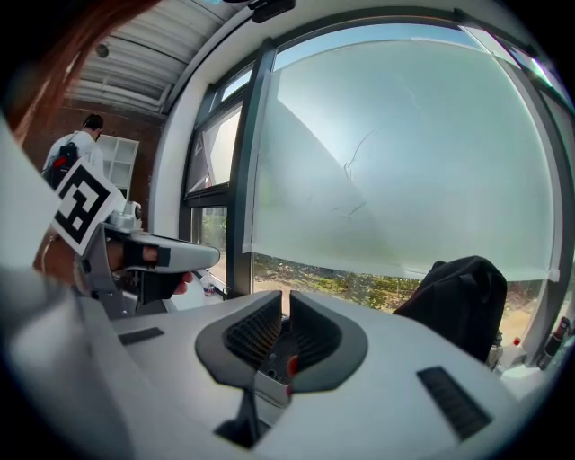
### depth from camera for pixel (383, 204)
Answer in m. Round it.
Close to 0.40 m.

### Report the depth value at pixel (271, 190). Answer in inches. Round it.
26 in or so.

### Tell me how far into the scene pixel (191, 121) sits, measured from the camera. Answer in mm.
1058 mm from the camera.

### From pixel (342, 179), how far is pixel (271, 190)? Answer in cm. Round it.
roughly 33 cm

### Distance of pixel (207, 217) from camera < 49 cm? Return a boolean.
False

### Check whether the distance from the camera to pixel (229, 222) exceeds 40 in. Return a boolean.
False

